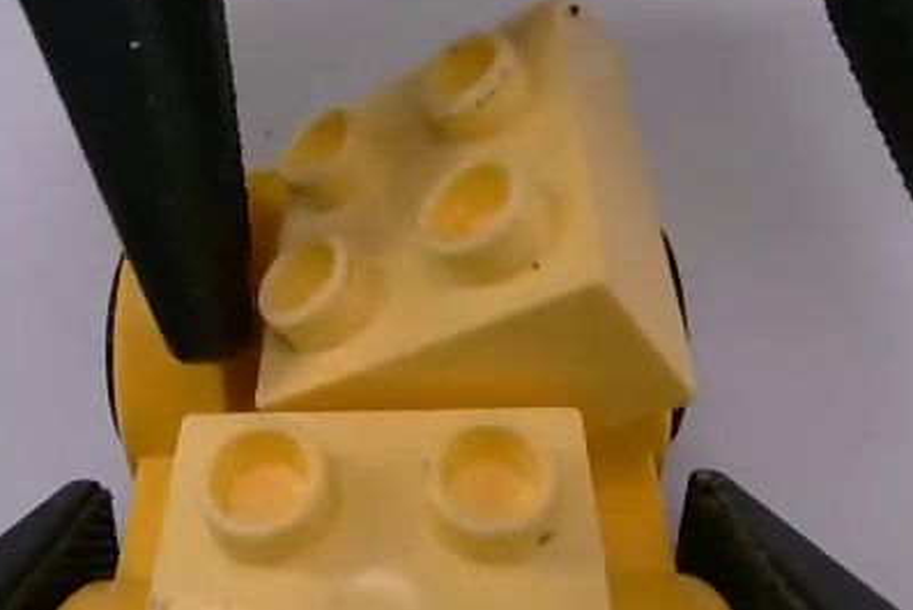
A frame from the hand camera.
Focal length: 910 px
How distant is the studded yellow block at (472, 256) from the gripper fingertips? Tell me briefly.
Straight-line range from the fingertips to the studded yellow block at (472, 256): 40 millimeters.

